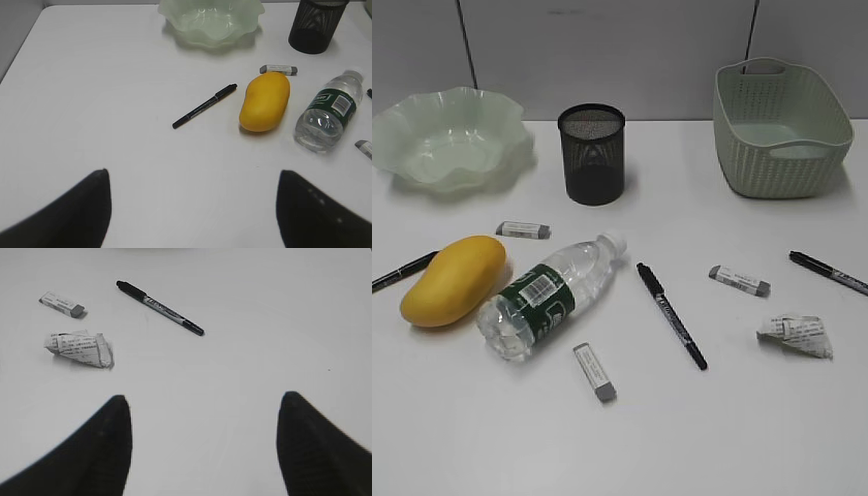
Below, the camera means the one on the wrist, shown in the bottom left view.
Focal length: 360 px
The side of the gripper that the waste paper near 79,348 is on is the left.
Ignoring sideways offset, the waste paper near 79,348 is ahead of the fingertips along the gripper's axis by 10 inches.
